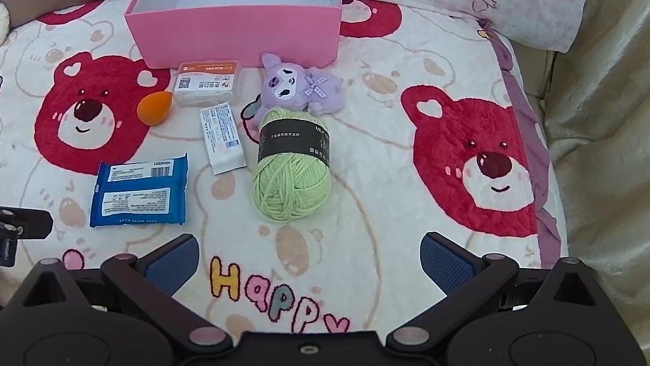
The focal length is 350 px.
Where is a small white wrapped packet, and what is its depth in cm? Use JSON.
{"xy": [222, 139], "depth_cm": 39.3}
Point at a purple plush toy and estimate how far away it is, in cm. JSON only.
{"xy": [296, 88], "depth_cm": 41.1}
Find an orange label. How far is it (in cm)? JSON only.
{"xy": [208, 84], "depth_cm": 42.4}
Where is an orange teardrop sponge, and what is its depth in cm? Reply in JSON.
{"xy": [153, 109], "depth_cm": 40.8}
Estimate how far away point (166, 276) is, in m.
0.100
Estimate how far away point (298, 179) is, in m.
0.317
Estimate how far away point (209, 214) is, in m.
0.362
